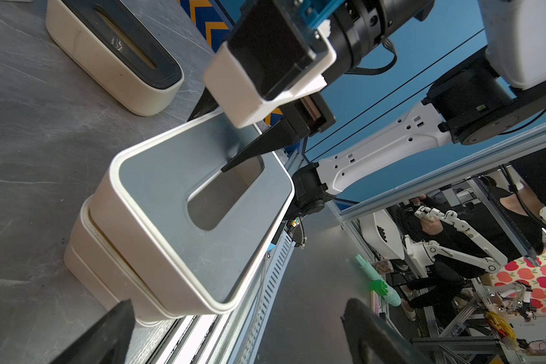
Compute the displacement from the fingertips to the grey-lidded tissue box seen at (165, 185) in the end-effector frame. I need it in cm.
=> 5.2 centimeters left; 2.2 centimeters up; 7.3 centimeters forward
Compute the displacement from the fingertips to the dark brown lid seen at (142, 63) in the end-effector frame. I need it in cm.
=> 15.8 centimeters left; 9.6 centimeters up; 33.8 centimeters forward
